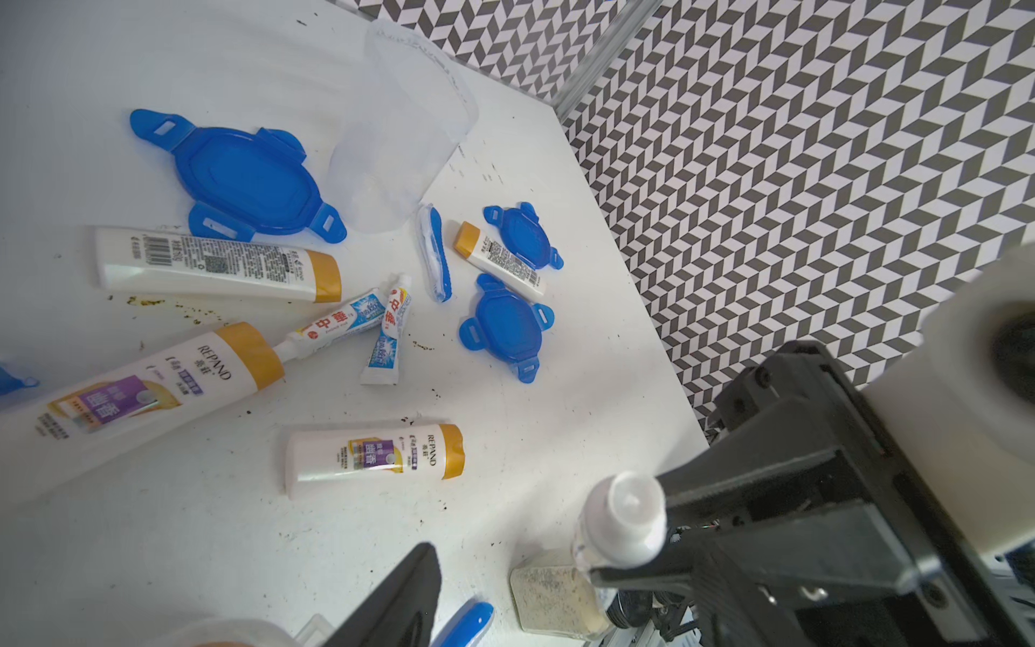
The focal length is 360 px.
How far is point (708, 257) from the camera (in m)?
0.672
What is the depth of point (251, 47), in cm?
33.7
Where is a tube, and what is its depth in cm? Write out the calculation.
Location: (145, 261)
Edge pixels: (216, 294), (220, 239)
Span in the image = sqrt((220 - 216)**2 + (294 - 239)**2) = 55 px
Physical span ~ 3.5 cm
Distance from the camera = focal length * physical span / span in the image = 360 * 3.5 / 55 = 22.9 cm
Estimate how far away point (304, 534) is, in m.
0.233
